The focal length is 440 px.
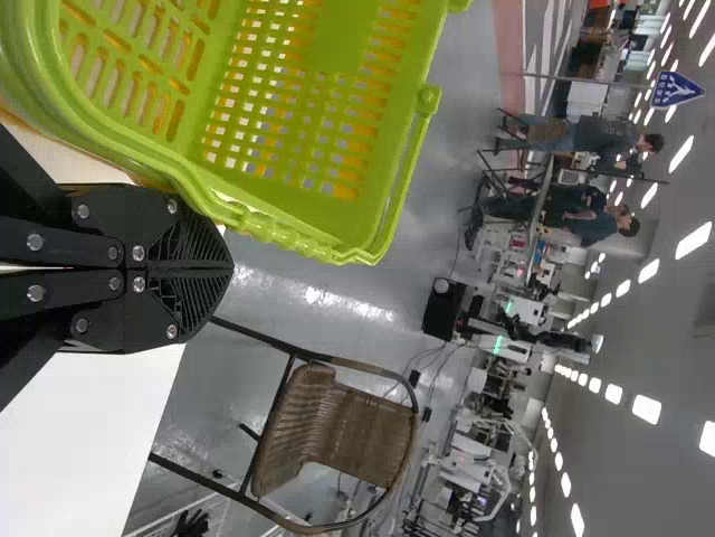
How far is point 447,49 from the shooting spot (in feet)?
10.092

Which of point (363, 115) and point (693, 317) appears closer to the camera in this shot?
point (363, 115)

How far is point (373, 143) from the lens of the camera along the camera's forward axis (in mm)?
328

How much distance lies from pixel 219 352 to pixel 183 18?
1489 mm

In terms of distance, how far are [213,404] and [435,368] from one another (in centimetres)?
413.2

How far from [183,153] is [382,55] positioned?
0.181m

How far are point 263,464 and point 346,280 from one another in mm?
1337

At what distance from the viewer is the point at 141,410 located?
0.457 meters

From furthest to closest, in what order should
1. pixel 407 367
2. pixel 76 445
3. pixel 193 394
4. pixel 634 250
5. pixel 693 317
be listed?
pixel 634 250, pixel 693 317, pixel 407 367, pixel 193 394, pixel 76 445

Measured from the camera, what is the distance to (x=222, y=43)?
0.377 meters

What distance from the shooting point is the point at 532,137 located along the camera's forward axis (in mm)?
4835

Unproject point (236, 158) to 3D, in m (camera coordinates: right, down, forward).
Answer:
(-0.103, -0.088, 0.359)

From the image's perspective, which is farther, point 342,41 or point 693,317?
point 693,317

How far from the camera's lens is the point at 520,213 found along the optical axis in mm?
5095

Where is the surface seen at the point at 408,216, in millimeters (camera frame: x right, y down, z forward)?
(335, -362, 3224)

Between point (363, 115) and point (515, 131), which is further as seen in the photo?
point (515, 131)

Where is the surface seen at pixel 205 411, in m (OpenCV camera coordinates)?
(-0.604, 0.558, 1.682)

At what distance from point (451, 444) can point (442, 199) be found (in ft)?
19.234

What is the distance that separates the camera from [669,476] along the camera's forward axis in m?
4.323

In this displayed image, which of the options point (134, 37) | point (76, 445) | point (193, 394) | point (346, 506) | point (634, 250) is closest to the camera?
point (134, 37)

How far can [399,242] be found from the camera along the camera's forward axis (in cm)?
318.0

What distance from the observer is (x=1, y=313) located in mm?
103

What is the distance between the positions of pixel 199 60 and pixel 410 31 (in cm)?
17.6
